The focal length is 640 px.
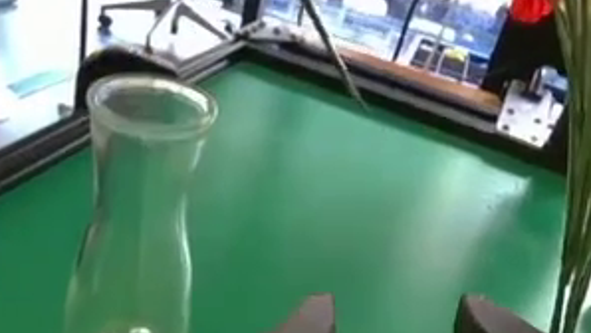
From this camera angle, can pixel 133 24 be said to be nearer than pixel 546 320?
No

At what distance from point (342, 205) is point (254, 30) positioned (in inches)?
12.95

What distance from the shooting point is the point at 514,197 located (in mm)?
558

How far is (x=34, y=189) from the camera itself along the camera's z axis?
1.391ft

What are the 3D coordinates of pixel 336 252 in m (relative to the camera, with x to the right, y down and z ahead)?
(0.028, 0.059, 0.431)

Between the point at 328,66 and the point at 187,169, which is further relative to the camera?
the point at 328,66

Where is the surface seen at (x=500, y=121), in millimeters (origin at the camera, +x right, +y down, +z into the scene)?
(214, -46, 662)

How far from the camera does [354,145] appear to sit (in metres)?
0.581

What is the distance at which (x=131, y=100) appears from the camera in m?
0.247

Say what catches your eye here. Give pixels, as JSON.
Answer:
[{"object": "clear glass vase", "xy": [139, 244]}]

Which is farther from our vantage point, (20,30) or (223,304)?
(20,30)

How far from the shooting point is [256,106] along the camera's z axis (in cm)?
60.9

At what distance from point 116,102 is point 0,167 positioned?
214 millimetres

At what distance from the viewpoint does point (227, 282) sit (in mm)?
382

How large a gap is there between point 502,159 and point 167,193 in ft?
1.490

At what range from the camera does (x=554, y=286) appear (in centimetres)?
45.2

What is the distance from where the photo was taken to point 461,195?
540 millimetres

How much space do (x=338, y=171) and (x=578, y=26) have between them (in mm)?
326
